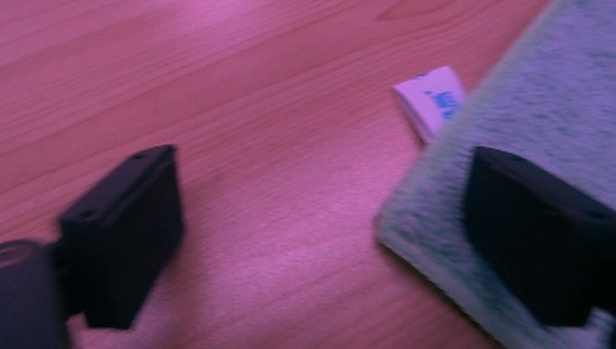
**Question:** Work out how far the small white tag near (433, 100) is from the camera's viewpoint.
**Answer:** 12.1 cm

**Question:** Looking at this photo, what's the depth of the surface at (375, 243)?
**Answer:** 10.0 cm

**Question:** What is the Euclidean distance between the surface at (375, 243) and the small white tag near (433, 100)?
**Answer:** 5.4 cm

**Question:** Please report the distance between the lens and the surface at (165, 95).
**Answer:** 11.8 cm

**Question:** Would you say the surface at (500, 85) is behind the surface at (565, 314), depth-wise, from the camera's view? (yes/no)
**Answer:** yes

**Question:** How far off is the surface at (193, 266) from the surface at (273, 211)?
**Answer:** 2.6 cm

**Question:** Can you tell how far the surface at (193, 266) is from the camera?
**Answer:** 9.5 cm

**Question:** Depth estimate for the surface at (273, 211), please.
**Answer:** 10.3 cm

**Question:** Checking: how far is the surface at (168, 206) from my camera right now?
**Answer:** 8.0 cm

